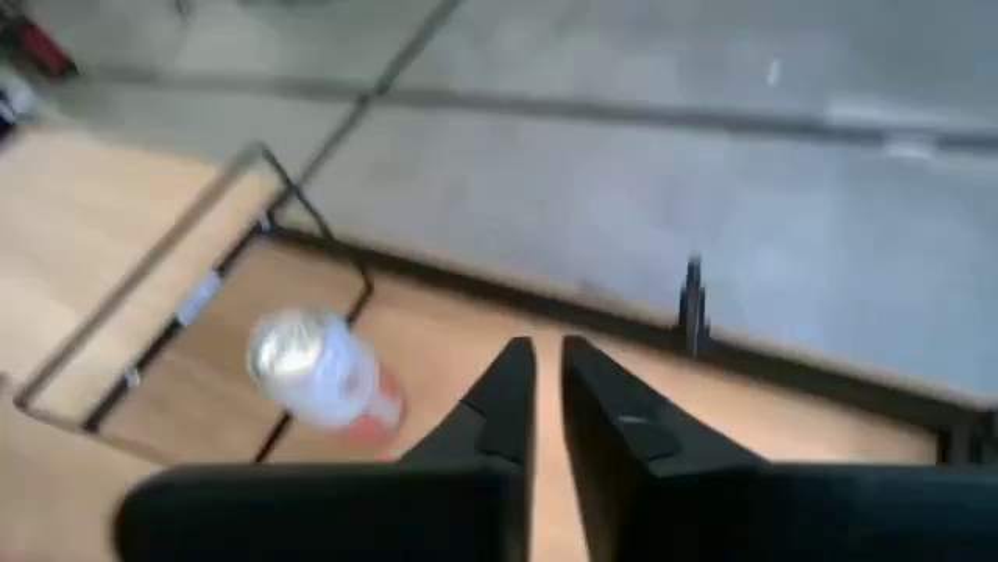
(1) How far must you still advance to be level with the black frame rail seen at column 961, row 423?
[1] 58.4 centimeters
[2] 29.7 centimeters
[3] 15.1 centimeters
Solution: 3
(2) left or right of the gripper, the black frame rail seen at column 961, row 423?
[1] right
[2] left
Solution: 1
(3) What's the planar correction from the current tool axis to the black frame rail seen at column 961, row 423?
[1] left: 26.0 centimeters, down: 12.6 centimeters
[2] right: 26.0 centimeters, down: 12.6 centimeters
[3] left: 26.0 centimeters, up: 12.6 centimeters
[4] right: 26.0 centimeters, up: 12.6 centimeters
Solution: 2
